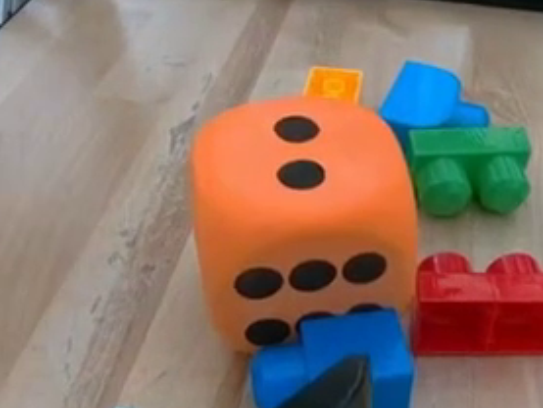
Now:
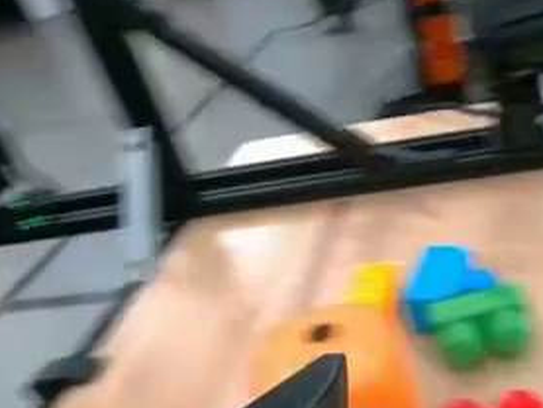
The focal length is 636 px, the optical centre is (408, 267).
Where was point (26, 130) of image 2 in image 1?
out of view
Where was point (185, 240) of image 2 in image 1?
out of view
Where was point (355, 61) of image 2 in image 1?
out of view
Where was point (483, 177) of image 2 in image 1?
[461, 3]
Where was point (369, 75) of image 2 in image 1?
out of view
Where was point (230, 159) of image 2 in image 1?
out of view
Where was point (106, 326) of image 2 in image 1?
out of view
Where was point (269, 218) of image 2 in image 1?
out of view
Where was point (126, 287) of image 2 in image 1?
out of view
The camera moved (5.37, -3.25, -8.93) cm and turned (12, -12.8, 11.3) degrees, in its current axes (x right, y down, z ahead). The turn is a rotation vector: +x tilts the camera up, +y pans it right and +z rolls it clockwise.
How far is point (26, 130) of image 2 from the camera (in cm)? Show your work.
In image 1: out of view, so can't triangulate
Depth by eye: about 358.6 cm
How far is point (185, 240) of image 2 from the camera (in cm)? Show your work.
In image 1: out of view, so can't triangulate
Depth by eye: about 64.3 cm
